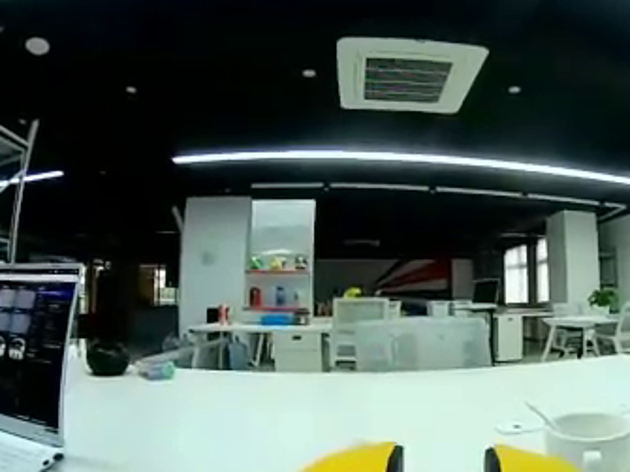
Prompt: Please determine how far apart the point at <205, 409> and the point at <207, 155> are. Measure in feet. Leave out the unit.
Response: 13.0

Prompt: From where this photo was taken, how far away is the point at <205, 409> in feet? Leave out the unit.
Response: 2.3

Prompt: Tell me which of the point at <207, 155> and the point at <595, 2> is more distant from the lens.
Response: point at <207, 155>

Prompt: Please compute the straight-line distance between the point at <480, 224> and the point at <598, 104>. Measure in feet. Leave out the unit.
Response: 10.4

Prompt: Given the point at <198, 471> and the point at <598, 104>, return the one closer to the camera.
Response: point at <198, 471>

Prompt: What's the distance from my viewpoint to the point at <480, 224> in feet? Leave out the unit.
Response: 18.3

